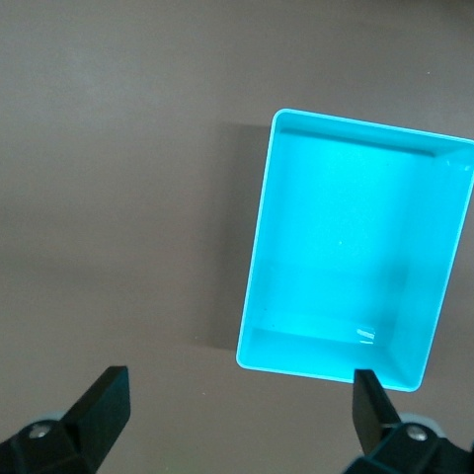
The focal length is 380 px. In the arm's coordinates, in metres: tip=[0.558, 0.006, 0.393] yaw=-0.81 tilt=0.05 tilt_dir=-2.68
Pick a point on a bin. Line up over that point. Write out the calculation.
Bin: at (450, 227)
Spot straight below the gripper: (264, 233)
Offset right in the image ≈ 0.227 m
Offset up in the image ≈ 0.020 m
Image right, in the arm's axes = (cos(yaw), sin(yaw)) = (cos(-0.81), sin(-0.81)) = (0.689, -0.724)
Image up, in the arm's axes = (-sin(yaw), cos(yaw)) = (0.724, 0.689)
Move = offset right × image right + offset up × image up = 0.227 × (0.689, -0.724) + 0.020 × (0.724, 0.689) = (0.171, -0.151) m
New position = tip + move = (0.558, 0.006) + (0.171, -0.151) = (0.729, -0.145) m
Length of the move = √(0.171² + (-0.151)²) = 0.228 m
Lined up before the move (within 0.02 m)? 0.228 ≥ 0.02, so no
